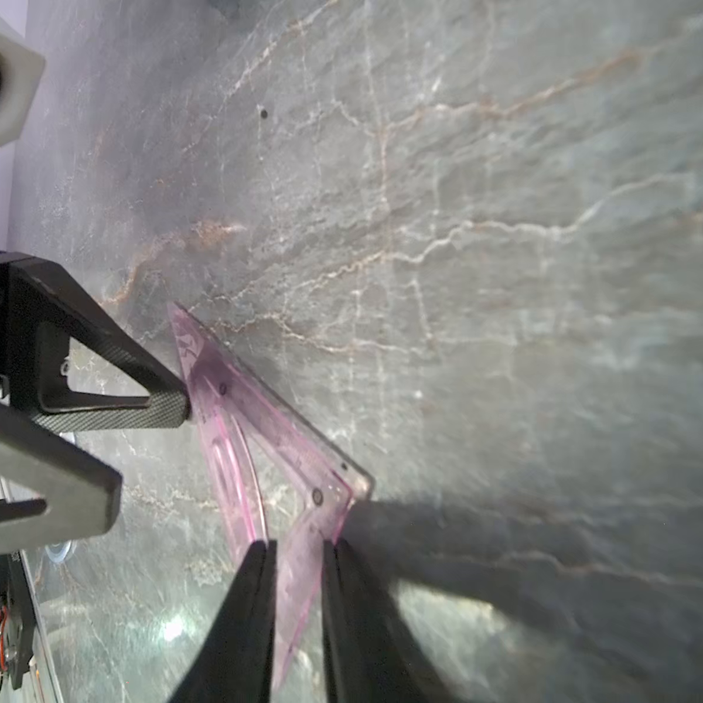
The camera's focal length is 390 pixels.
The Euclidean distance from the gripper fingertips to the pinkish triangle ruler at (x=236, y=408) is 2.1 in.
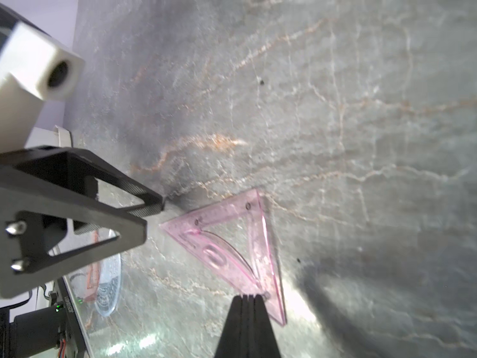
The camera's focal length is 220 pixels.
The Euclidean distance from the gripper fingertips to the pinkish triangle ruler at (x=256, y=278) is 1.2 in.
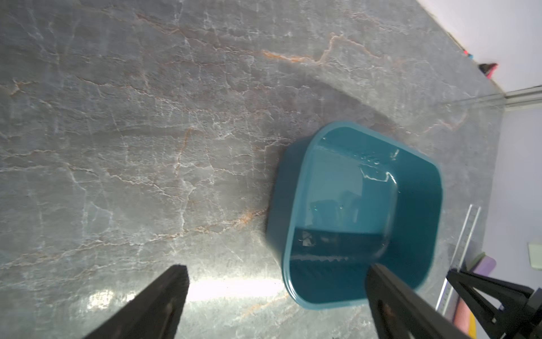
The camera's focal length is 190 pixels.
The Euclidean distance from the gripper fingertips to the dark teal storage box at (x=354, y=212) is 8.7 in.
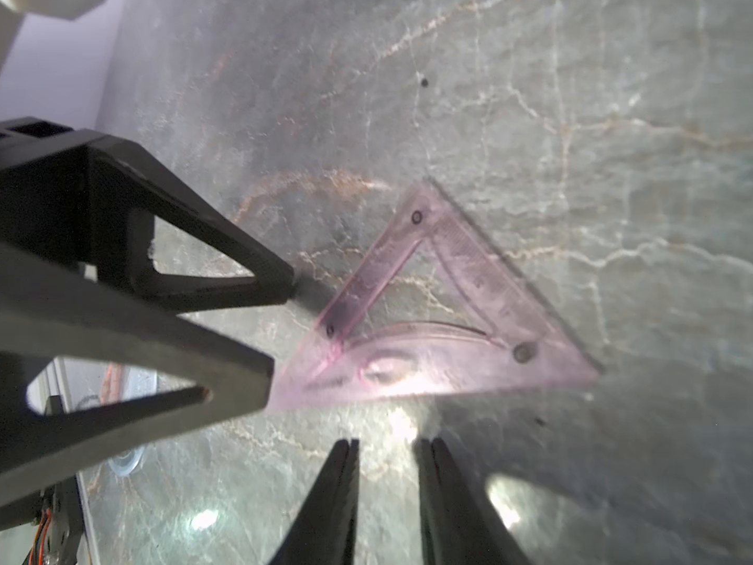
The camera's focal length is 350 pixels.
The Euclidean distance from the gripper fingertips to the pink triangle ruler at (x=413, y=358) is 1.1 in.
